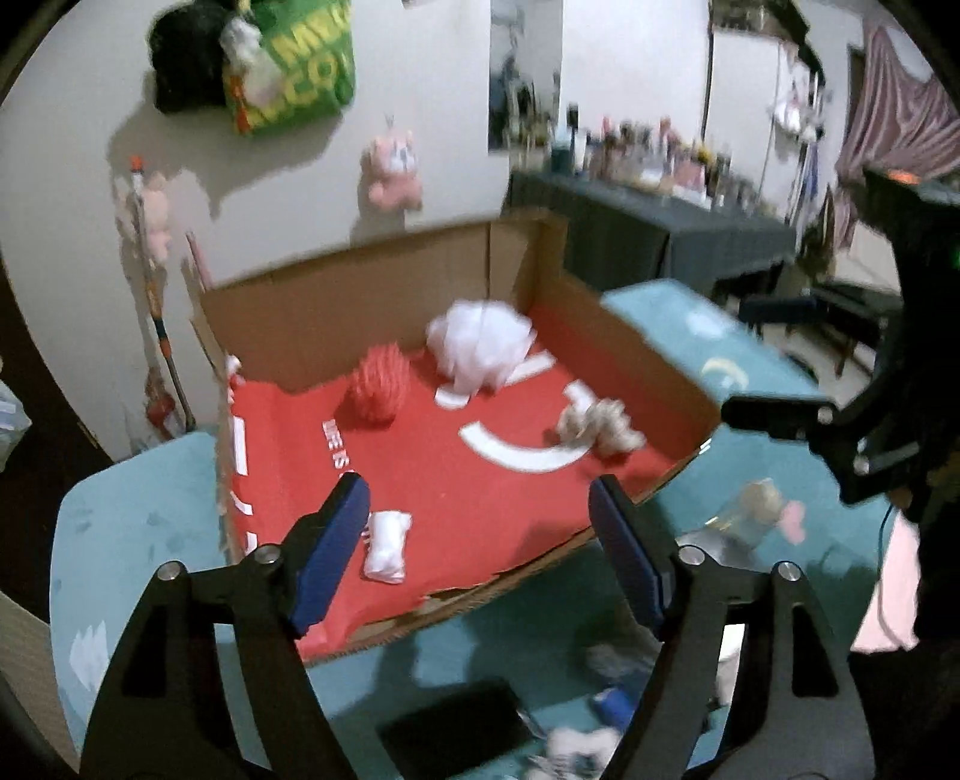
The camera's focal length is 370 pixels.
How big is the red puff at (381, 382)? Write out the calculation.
Physical span ≈ 6.7 cm
Opposite edges: (360, 416), (401, 352)
Span in the image = √((401 - 360)² + (416 - 352)²) = 76 px
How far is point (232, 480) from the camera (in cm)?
20.9
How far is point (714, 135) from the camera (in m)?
1.318
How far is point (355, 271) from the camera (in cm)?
30.9
